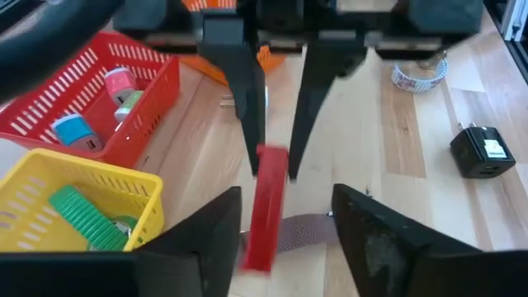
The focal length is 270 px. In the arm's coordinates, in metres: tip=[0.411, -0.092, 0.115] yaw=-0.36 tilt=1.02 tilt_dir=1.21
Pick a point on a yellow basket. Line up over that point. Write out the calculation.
Yellow basket: at (121, 190)
Going straight down, the gripper lands at: (279, 274)
Gap right in the image: about -0.121 m
Gap up in the image: about 0.052 m
Image right, in the arm's axes = (cos(yaw), sin(yaw)) = (cos(-0.36), sin(-0.36)) = (0.936, -0.352)
Image up, in the arm's axes = (-sin(yaw), cos(yaw)) = (0.352, 0.936)
Move = gap right * image right + gap up * image up = -0.121 * (0.936, -0.352) + 0.052 * (0.352, 0.936) = (-0.095, 0.091) m
Goal = tip + move = (0.411, -0.092) + (-0.095, 0.091) = (0.316, -0.001) m
Distance to move = sqrt((-0.095)^2 + 0.091^2) = 0.132 m
Lined up before moving (within 0.02 m)? 0.132 >= 0.02, so no
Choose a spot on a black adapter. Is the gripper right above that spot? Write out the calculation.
Black adapter: at (481, 153)
Going straight down, the gripper lands at: (279, 274)
Gap right in the image: about 0.179 m
Gap up in the image: about 0.090 m
Image right, in the arm's axes = (cos(yaw), sin(yaw)) = (cos(-0.36), sin(-0.36)) = (0.936, -0.352)
Image up, in the arm's axes = (-sin(yaw), cos(yaw)) = (0.352, 0.936)
Move = gap right * image right + gap up * image up = 0.179 * (0.936, -0.352) + 0.090 * (0.352, 0.936) = (0.199, 0.021) m
Goal = tip + move = (0.411, -0.092) + (0.199, 0.021) = (0.610, -0.071) m
Distance to move = sqrt(0.199^2 + 0.021^2) = 0.200 m
Lined up (within 0.02 m)? 0.200 >= 0.02, so no
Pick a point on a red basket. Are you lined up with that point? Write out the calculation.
Red basket: at (72, 93)
Going straight down, the gripper lands at: (279, 274)
Gap right in the image: about -0.214 m
Gap up in the image: about 0.169 m
Image right, in the arm's axes = (cos(yaw), sin(yaw)) = (cos(-0.36), sin(-0.36)) = (0.936, -0.352)
Image up, in the arm's axes = (-sin(yaw), cos(yaw)) = (0.352, 0.936)
Move = gap right * image right + gap up * image up = -0.214 * (0.936, -0.352) + 0.169 * (0.352, 0.936) = (-0.141, 0.234) m
Goal = tip + move = (0.411, -0.092) + (-0.141, 0.234) = (0.270, 0.142) m
Distance to move = sqrt((-0.141)^2 + 0.234^2) = 0.273 m
Lined up (within 0.02 m)? 0.273 >= 0.02, so no
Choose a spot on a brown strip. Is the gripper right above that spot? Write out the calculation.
Brown strip: at (404, 153)
Going straight down, the gripper lands at: (279, 274)
Gap right in the image: about 0.130 m
Gap up in the image: about 0.112 m
Image right, in the arm's axes = (cos(yaw), sin(yaw)) = (cos(-0.36), sin(-0.36)) = (0.936, -0.352)
Image up, in the arm's axes = (-sin(yaw), cos(yaw)) = (0.352, 0.936)
Move = gap right * image right + gap up * image up = 0.130 * (0.936, -0.352) + 0.112 * (0.352, 0.936) = (0.161, 0.059) m
Goal = tip + move = (0.411, -0.092) + (0.161, 0.059) = (0.572, -0.033) m
Distance to move = sqrt(0.161^2 + 0.059^2) = 0.171 m
Lined up (within 0.02 m)? 0.171 >= 0.02, so no
